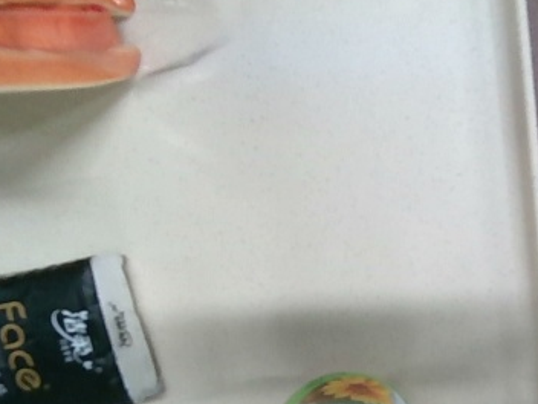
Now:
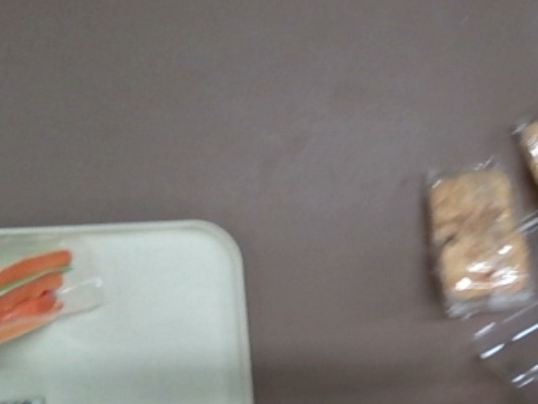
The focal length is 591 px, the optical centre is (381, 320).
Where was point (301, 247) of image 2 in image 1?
out of view
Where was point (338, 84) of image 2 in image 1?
out of view
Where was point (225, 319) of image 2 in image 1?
[477, 52]
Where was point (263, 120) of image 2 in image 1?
out of view
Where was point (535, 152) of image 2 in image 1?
out of view
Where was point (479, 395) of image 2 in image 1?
out of view
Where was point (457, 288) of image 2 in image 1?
out of view
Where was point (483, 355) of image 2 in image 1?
out of view
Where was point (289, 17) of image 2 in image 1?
out of view
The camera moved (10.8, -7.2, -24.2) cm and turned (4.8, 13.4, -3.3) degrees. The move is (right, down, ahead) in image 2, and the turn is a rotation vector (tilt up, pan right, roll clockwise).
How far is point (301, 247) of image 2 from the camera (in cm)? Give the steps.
Match in image 1: out of view, so can't triangulate
Depth ≈ 45.3 cm
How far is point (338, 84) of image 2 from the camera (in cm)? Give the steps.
Match in image 1: out of view, so can't triangulate
Depth ≈ 44.2 cm
